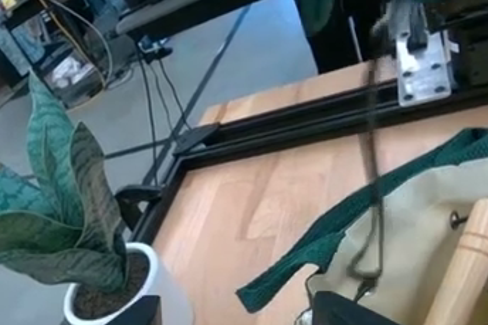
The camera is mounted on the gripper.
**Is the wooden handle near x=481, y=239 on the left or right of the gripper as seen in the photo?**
right

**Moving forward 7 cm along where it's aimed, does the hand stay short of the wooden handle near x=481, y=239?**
yes

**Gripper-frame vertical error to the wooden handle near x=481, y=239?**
2.0 cm down

